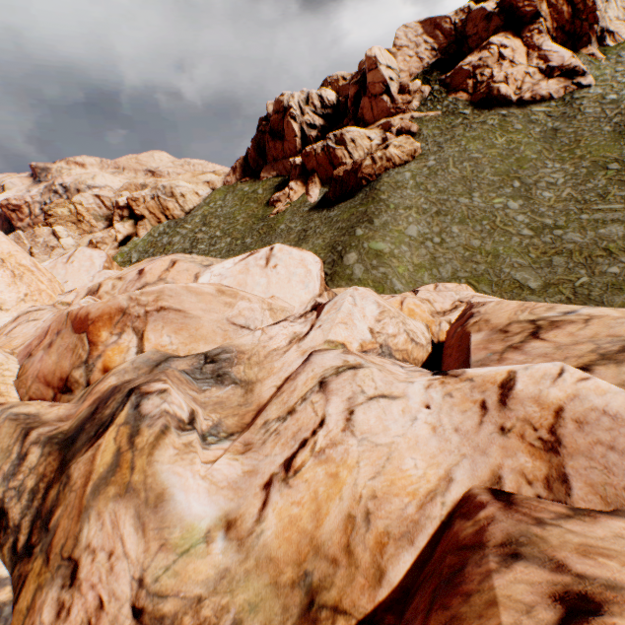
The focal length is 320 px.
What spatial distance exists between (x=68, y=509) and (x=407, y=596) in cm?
580

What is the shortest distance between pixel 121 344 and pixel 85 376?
1.23 meters

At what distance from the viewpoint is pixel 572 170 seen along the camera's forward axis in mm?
28391

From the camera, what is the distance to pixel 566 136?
31.8 metres

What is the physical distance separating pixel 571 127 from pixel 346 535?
44.2 metres

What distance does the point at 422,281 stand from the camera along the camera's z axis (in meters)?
24.6

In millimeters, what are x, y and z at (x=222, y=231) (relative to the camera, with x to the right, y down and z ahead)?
(-13161, -11848, 45815)

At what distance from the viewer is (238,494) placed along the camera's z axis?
5.80 meters

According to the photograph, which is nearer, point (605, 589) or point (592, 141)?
point (605, 589)

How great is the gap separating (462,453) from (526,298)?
66.7ft

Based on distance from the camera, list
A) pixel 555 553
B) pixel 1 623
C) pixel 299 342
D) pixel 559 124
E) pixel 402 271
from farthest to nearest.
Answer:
pixel 559 124
pixel 402 271
pixel 299 342
pixel 1 623
pixel 555 553

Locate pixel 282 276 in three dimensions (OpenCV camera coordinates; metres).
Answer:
(-1.25, -1.48, 12.97)

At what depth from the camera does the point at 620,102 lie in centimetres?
3239

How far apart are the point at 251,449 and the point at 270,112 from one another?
201ft

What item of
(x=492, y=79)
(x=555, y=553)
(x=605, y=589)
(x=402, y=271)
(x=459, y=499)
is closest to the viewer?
(x=605, y=589)

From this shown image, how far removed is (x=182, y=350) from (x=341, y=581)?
7.49 meters

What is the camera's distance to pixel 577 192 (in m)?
26.4

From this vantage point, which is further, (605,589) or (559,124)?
(559,124)

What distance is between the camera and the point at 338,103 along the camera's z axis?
5302cm

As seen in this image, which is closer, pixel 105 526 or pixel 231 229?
pixel 105 526

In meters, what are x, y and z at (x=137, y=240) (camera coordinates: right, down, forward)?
(-28.67, -11.87, 51.47)

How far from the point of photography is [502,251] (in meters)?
24.6

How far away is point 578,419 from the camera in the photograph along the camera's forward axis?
476 cm
